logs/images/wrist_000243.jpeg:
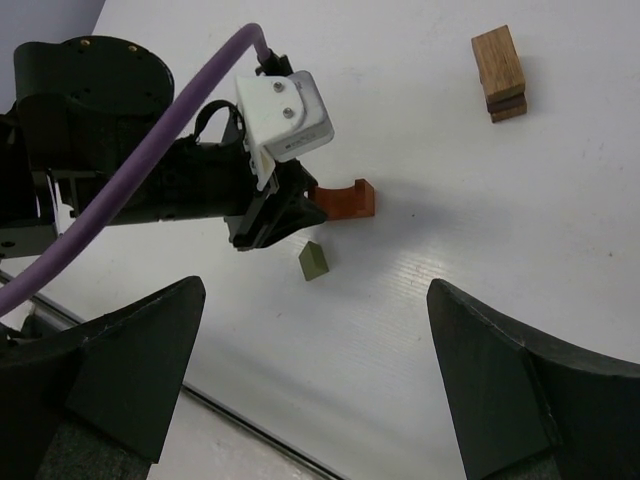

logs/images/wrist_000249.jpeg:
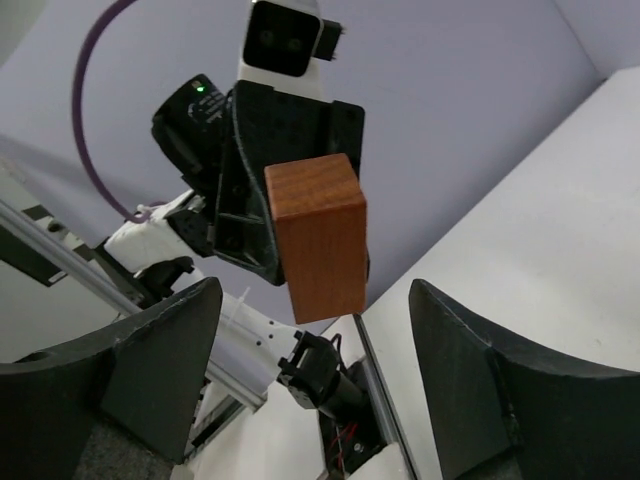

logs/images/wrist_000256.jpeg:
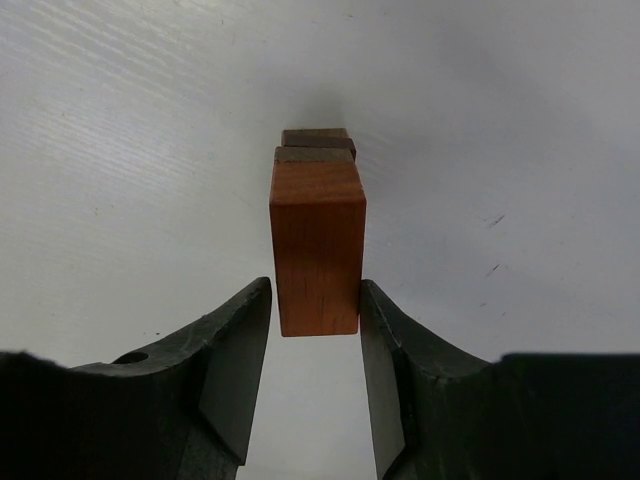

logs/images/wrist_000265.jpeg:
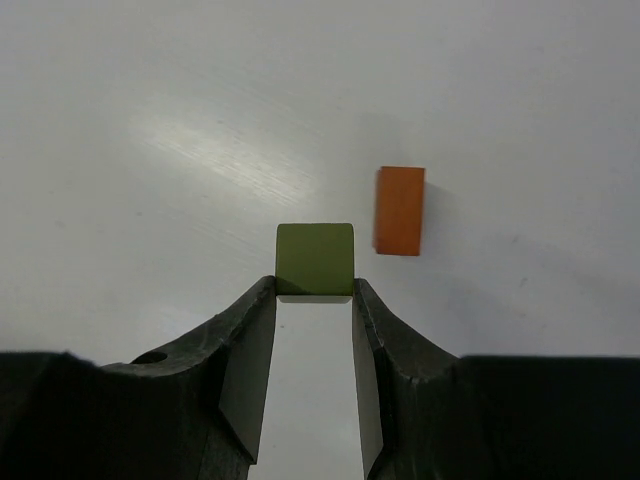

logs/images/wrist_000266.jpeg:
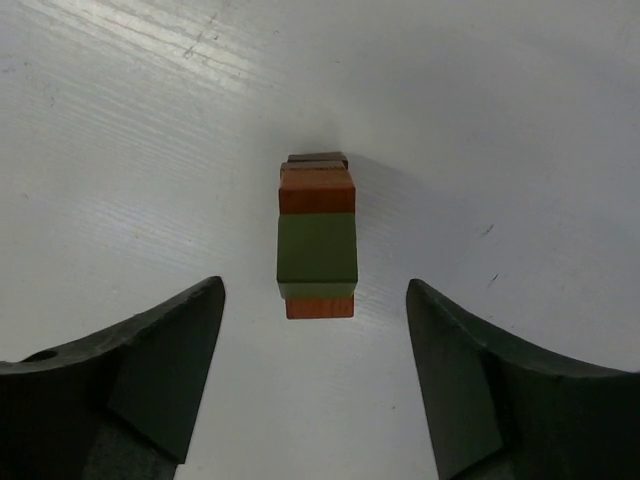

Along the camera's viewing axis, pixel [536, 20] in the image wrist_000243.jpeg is 361 millimetres out.
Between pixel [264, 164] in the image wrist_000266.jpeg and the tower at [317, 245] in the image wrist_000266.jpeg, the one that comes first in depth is the tower at [317, 245] in the image wrist_000266.jpeg.
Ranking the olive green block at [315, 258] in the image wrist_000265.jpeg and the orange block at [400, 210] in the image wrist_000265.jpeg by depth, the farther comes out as the orange block.
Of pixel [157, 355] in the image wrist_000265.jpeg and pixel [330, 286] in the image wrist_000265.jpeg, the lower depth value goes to pixel [157, 355] in the image wrist_000265.jpeg.
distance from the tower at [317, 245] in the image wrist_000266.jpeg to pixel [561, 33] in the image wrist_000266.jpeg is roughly 173 millimetres
